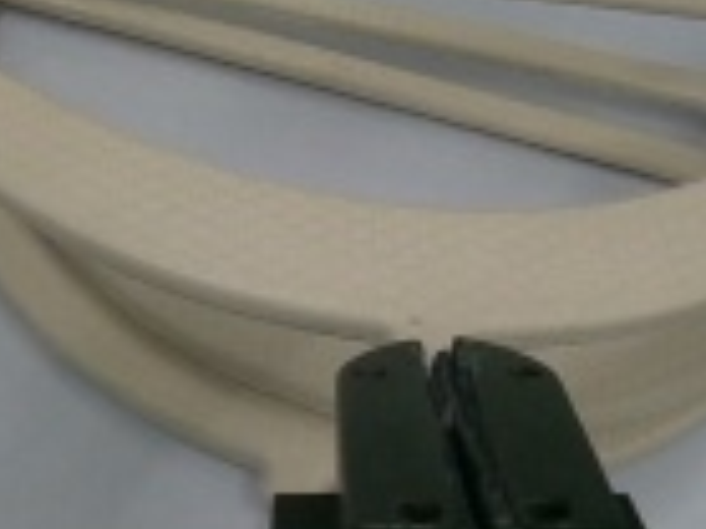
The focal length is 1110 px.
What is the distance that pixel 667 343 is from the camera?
0.157 m

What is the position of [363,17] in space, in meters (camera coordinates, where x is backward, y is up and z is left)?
(-0.186, 0.040, -0.002)

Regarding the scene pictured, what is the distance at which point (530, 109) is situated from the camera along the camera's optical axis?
0.597 ft

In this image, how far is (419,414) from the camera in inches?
3.54

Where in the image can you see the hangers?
(368, 241)

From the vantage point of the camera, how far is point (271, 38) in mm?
180

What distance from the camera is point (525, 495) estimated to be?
7.7cm

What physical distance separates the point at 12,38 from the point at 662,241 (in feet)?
0.360

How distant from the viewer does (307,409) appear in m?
0.147

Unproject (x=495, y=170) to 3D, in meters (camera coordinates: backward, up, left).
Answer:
(-0.179, 0.015, -0.023)

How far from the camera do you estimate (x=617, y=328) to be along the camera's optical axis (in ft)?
0.348

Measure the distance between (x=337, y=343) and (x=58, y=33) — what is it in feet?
0.244

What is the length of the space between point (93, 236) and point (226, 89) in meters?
0.084

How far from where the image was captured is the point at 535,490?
78 mm

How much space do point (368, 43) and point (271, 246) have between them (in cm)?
9.5
